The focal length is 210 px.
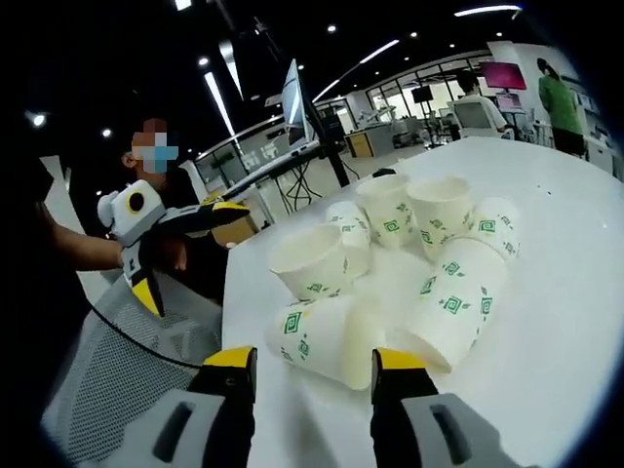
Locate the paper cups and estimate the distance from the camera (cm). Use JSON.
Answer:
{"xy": [447, 302], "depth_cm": 10.6}

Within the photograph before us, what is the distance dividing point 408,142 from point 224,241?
4.68m

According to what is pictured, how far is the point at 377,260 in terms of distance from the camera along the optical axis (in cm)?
26.0

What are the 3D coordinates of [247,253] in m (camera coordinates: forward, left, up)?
(0.458, 0.152, -0.006)

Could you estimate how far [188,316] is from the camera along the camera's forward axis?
254 mm

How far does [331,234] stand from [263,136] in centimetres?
579.4

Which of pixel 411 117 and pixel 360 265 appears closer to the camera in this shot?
pixel 360 265

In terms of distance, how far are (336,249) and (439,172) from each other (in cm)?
46.5

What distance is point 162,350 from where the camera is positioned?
0.18 m

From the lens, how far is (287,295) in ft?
0.90

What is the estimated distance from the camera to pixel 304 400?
14.2 cm

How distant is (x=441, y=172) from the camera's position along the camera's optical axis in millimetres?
432

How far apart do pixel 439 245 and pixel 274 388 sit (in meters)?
0.22

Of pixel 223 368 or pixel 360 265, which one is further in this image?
pixel 360 265

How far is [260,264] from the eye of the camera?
0.39 meters

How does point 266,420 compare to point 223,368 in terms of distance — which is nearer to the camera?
point 223,368

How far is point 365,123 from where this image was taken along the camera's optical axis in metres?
4.36

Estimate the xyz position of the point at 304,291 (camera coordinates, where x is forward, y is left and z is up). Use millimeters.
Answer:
(174, 7, -34)
